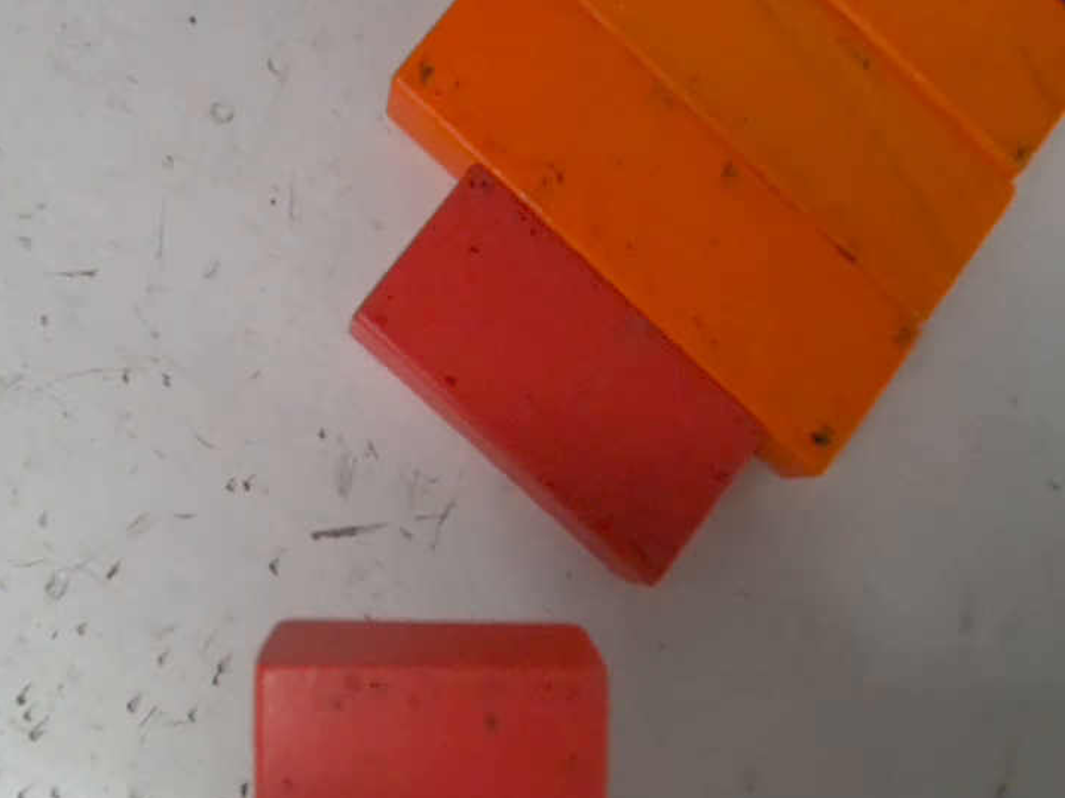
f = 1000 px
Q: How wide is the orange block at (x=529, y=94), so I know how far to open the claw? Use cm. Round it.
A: 3 centimeters
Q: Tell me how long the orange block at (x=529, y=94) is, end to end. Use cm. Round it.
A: 9 centimeters
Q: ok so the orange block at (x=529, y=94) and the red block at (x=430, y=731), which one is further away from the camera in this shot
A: the orange block
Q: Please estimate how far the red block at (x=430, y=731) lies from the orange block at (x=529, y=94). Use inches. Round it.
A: 4 inches
